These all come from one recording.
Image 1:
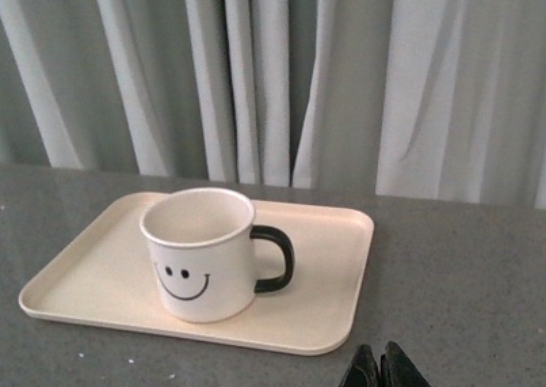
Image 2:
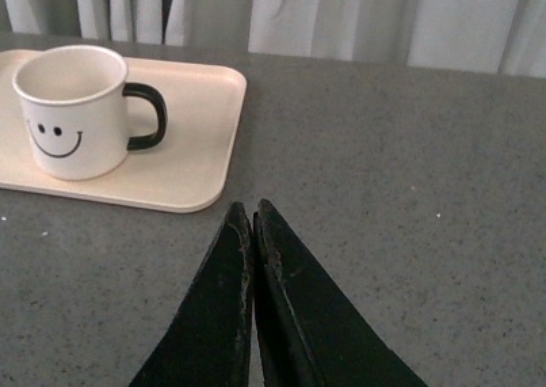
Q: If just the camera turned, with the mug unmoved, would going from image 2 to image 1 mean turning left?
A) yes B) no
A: A
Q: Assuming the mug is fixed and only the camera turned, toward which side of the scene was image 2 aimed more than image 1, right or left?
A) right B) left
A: A
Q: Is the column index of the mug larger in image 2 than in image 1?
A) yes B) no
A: B
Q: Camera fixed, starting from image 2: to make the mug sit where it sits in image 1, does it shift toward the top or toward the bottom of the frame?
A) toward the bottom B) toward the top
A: A
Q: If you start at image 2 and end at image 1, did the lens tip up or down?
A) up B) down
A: A
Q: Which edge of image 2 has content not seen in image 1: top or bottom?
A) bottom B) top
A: A
